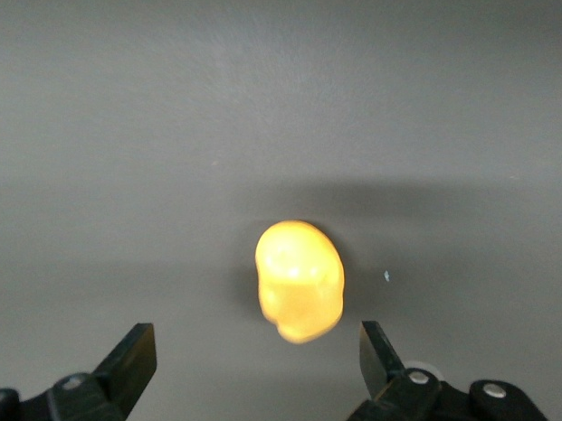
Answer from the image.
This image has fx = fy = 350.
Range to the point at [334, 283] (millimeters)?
Depth: 253 millimeters.
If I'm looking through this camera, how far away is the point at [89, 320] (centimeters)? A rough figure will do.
Close to 32 centimeters.
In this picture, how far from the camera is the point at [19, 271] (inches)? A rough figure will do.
Estimated at 12 inches.
